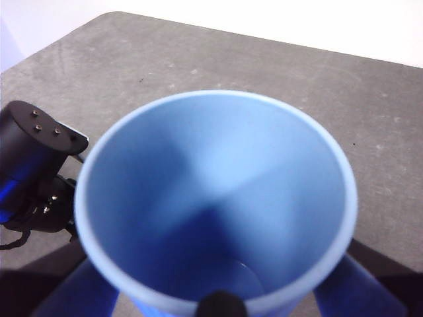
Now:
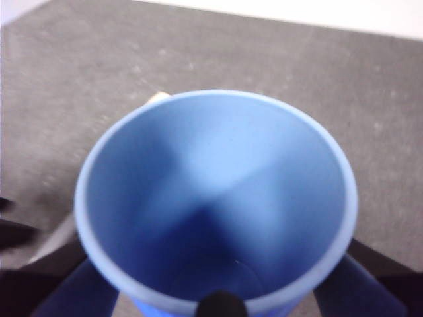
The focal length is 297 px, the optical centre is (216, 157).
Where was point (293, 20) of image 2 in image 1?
[311, 46]
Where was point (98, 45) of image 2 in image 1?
[139, 63]
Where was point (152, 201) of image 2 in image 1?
moved
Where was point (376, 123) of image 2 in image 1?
[378, 145]
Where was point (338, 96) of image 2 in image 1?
[346, 118]
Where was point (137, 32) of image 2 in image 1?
[173, 52]
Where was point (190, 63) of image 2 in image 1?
[218, 83]
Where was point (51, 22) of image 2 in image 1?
[98, 39]
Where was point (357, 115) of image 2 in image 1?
[362, 137]
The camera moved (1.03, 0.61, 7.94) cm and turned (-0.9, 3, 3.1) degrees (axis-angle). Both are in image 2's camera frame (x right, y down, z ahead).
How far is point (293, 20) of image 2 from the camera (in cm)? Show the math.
In image 1: (311, 46)
Lens distortion: small
Without the rotation = (311, 46) rotated by (0.9, -3, -3.1) degrees = (288, 38)
Shift in y = 38 - 20 = 18 px
Pixels from centre = 38 - 157 = -119 px
Depth = (focal length * move down - pixels from centre * move ahead) / shift = (297 * 0.61 - (-119) * 7.94) / 18 = (181.17 - (-944.86)) / 18 = 1126.03 / 18 = 62.6 cm
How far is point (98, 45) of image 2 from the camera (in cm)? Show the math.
In image 1: (139, 63)
Lens distortion: small
Without the rotation = (139, 63) rotated by (0.9, -3, -3.1) degrees = (116, 61)
Shift in x = 116 - 98 = 18 px
Pixels from centre = 116 - 216 = -100 px
Depth = (focal length * move right - pixels from centre * move ahead) / shift = (297 * 1.03 - (-100) * 7.94) / 18 = (305.91 - (-794)) / 18 = 1099.91 / 18 = 61.1 cm
